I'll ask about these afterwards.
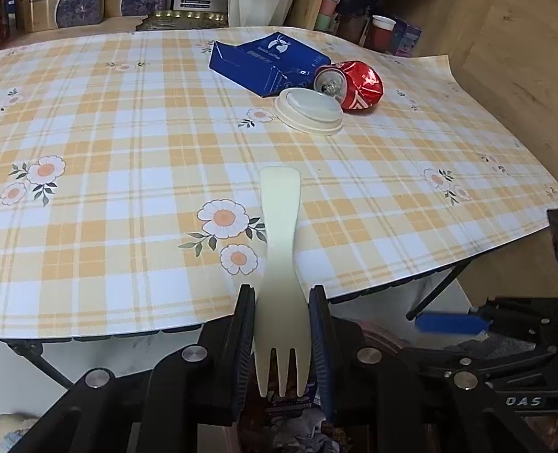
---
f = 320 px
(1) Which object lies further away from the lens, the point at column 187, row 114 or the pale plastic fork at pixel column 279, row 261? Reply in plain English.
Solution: Between the point at column 187, row 114 and the pale plastic fork at pixel column 279, row 261, the one lying at greater depth is the point at column 187, row 114.
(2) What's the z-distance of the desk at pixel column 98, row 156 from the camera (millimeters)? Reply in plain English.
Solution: From where the picture was taken, the desk at pixel column 98, row 156 is about 256 millimeters away.
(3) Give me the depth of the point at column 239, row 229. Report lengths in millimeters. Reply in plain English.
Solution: The picture puts the point at column 239, row 229 at a depth of 242 millimeters.
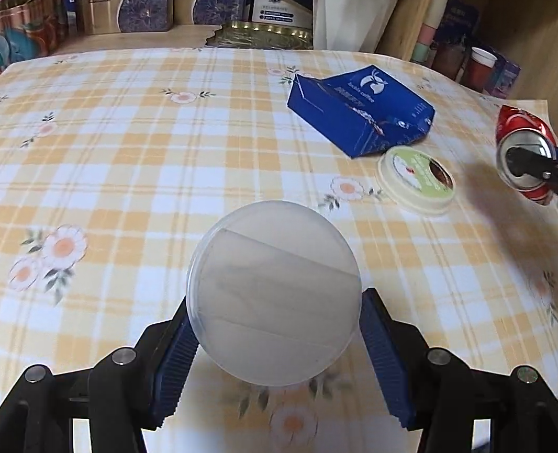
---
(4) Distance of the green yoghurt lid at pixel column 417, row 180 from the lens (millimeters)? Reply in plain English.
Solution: In camera coordinates, the green yoghurt lid at pixel column 417, row 180 has a depth of 278 millimeters.
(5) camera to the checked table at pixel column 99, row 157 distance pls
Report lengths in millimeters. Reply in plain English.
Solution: The scene depth at the checked table at pixel column 99, row 157 is 262 millimeters.
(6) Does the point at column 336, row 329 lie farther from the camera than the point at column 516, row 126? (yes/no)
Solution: No.
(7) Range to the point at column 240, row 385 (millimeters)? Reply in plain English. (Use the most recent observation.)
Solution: The camera is separated from the point at column 240, row 385 by 164 millimeters.
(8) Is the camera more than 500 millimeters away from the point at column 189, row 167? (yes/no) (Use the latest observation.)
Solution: No.
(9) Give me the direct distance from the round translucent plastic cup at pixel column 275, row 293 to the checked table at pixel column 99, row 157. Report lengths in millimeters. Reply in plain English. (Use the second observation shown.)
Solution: The segment joining the round translucent plastic cup at pixel column 275, row 293 and the checked table at pixel column 99, row 157 has a length of 247 millimeters.
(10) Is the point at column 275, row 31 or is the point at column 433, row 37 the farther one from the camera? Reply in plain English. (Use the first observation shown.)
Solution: Of the point at column 275, row 31 and the point at column 433, row 37, the more remote from the camera is the point at column 433, row 37.
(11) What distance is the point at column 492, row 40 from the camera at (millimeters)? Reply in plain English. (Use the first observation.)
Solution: Relative to the camera, the point at column 492, row 40 sits at a depth of 657 millimeters.
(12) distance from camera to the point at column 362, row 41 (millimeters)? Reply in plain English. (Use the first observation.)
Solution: In camera coordinates, the point at column 362, row 41 has a depth of 744 millimeters.
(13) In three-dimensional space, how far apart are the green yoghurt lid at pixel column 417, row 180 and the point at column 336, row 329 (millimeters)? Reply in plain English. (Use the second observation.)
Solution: As the crow flies, the green yoghurt lid at pixel column 417, row 180 to the point at column 336, row 329 is 222 millimeters.
